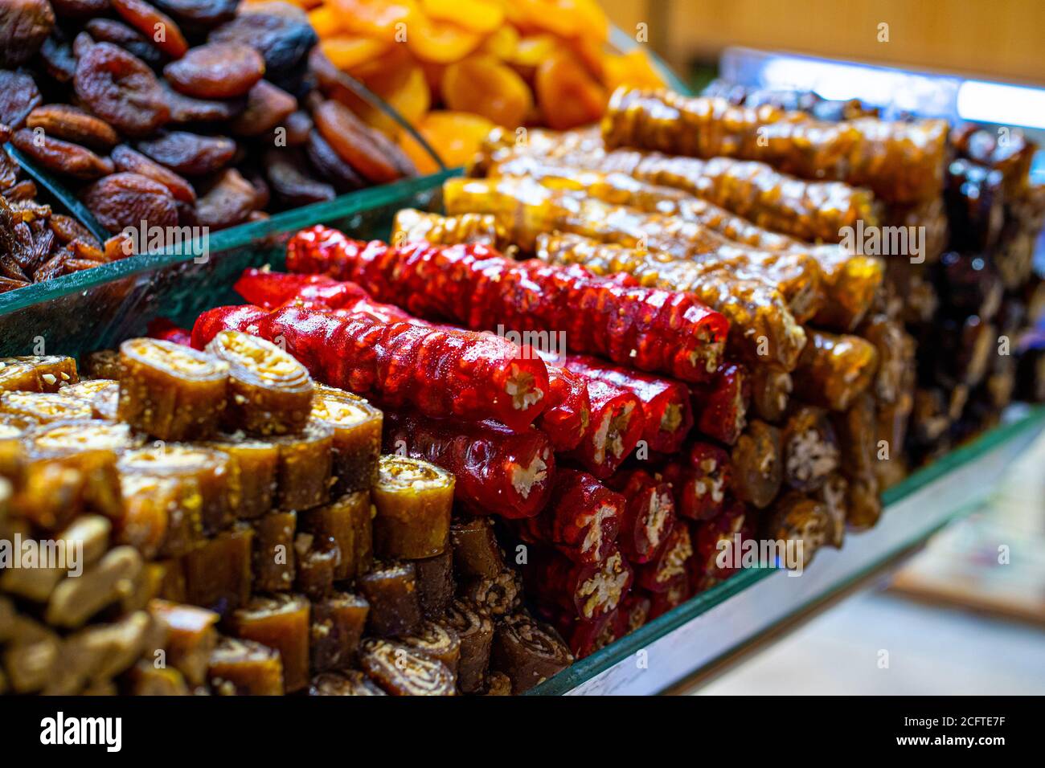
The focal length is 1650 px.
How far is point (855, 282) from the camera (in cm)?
62.7
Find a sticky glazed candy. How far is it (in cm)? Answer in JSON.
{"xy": [526, 299], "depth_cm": 58.3}
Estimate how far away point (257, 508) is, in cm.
45.5
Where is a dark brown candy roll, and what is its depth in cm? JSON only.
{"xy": [350, 437], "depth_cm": 47.4}
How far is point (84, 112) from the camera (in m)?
0.656
